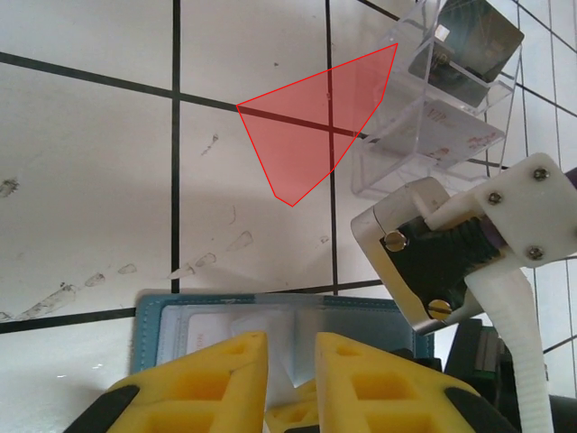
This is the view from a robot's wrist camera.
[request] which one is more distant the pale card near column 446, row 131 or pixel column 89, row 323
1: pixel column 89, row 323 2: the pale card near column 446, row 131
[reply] 2
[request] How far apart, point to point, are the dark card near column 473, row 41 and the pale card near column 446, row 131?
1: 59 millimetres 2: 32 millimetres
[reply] 1
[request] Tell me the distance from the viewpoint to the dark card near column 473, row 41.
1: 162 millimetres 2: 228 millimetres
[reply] 2
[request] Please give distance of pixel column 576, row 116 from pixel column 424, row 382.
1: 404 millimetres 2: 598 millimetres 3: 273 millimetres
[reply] 2
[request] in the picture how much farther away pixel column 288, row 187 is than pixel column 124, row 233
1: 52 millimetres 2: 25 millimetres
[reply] 1
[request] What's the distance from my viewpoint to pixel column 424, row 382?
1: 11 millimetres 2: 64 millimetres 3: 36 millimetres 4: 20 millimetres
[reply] 2
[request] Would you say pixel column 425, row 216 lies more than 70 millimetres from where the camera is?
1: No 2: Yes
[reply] 2
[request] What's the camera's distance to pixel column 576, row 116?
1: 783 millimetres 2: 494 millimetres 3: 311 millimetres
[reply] 2
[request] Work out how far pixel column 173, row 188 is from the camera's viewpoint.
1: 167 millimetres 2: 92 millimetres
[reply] 1
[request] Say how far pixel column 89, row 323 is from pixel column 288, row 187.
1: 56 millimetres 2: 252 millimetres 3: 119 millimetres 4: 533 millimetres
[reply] 3
